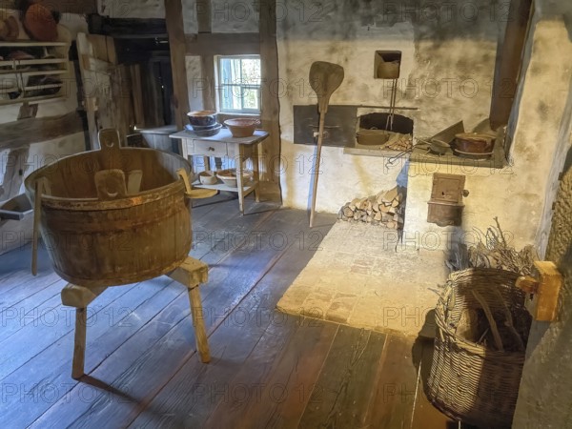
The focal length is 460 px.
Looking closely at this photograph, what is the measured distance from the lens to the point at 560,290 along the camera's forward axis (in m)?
1.08

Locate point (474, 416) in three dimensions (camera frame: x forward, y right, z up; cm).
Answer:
(196, 81, -87)

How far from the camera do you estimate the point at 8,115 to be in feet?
11.9

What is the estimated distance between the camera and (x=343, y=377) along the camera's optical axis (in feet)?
7.51

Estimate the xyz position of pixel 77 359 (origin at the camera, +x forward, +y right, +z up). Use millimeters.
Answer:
(2270, -1035, -723)

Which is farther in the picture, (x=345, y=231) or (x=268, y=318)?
(x=345, y=231)

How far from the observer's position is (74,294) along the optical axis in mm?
2135

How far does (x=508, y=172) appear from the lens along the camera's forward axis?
320 centimetres

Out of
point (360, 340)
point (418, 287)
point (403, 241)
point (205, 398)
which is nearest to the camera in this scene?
point (205, 398)

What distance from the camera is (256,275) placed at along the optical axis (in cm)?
326

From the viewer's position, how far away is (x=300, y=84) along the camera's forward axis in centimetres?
406

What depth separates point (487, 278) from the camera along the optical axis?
2.25m

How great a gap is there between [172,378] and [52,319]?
0.98m

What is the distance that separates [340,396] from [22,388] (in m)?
1.55

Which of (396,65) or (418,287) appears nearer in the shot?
(418,287)

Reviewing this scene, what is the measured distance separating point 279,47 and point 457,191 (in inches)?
77.7

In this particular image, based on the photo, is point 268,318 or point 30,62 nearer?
point 268,318

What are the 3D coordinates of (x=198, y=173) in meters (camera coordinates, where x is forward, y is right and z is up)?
(4.59, -0.88, 0.41)

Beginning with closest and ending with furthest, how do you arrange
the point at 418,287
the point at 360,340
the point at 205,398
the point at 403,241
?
the point at 205,398
the point at 360,340
the point at 418,287
the point at 403,241

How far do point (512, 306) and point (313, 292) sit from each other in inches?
47.6

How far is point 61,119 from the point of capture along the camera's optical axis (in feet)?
13.6

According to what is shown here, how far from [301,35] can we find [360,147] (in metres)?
1.09

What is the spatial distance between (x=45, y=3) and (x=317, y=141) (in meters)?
2.61
